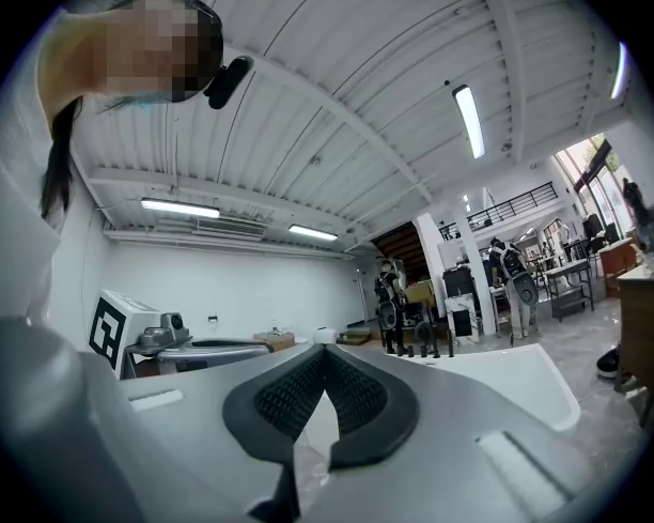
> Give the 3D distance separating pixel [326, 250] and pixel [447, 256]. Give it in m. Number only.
3.458
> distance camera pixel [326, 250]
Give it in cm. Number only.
474.9
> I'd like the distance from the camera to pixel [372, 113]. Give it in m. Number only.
1.349
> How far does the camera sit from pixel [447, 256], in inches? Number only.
153.5
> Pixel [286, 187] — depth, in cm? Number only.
231.8
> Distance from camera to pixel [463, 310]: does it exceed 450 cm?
no
